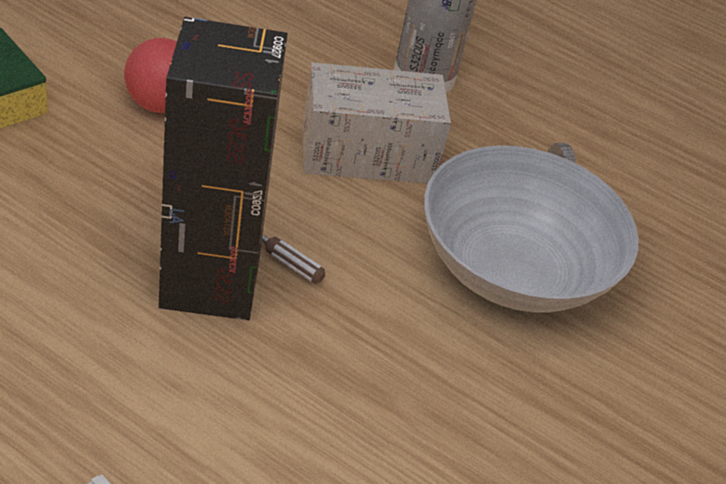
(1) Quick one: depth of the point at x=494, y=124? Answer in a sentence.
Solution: The z-distance from the camera to the point at x=494, y=124 is 1062 mm.
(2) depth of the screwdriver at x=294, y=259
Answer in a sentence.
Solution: The screwdriver at x=294, y=259 appears at a camera distance of 873 mm.
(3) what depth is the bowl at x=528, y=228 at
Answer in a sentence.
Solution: The picture puts the bowl at x=528, y=228 at a depth of 954 mm.
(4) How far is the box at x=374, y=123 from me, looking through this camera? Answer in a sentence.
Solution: In camera coordinates, the box at x=374, y=123 has a depth of 932 mm.
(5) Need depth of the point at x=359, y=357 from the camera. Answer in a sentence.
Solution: Looking through the camera, the point at x=359, y=357 is about 831 mm away.
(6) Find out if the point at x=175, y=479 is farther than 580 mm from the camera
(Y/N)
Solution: Y
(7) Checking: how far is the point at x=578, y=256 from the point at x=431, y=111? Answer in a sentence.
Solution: The point at x=431, y=111 lies at a distance from the point at x=578, y=256 of about 176 mm.
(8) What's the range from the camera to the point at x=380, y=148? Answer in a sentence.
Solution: The distance from the camera to the point at x=380, y=148 is 952 mm.
